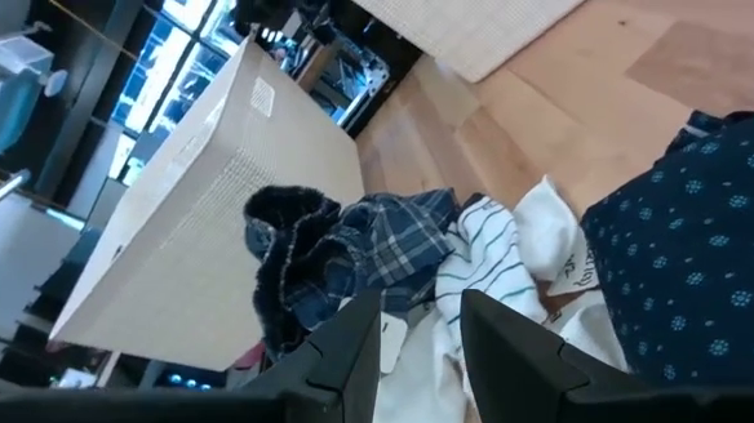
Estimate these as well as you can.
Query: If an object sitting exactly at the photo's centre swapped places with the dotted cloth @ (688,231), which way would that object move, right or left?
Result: Right.
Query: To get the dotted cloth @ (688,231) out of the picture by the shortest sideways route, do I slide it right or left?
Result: Right.
